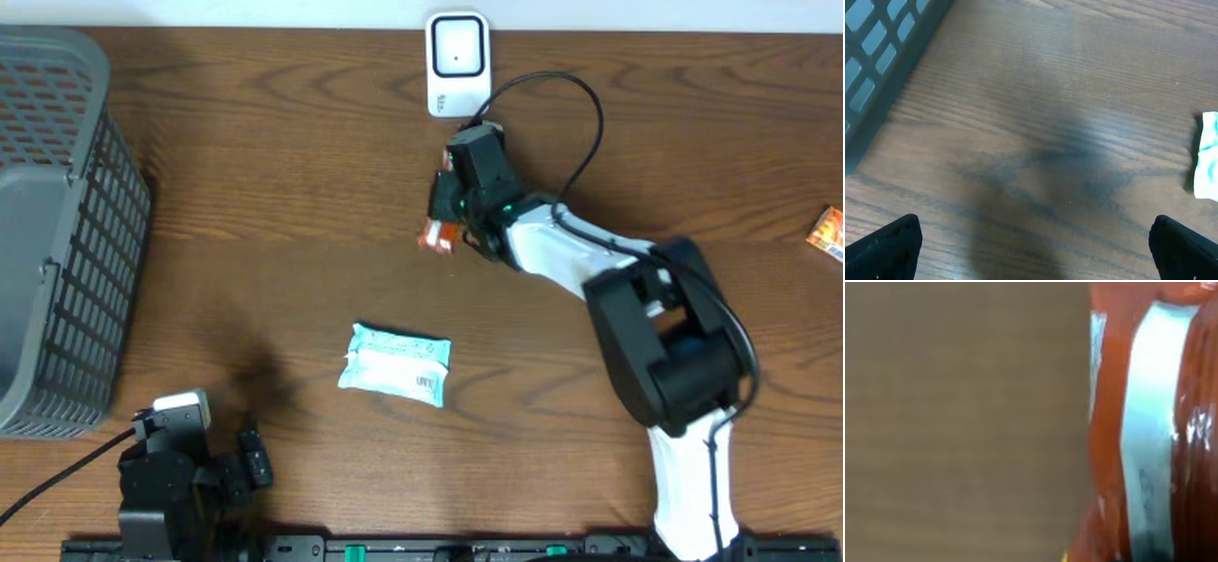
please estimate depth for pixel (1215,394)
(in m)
I'd say 0.086 metres.

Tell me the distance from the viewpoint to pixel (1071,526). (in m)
I'd estimate 0.114 metres.

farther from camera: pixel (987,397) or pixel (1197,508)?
It would be pixel (987,397).

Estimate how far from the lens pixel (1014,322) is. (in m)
I'd estimate 0.128 metres.

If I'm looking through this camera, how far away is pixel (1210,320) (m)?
The camera is 0.088 metres from pixel (1210,320).

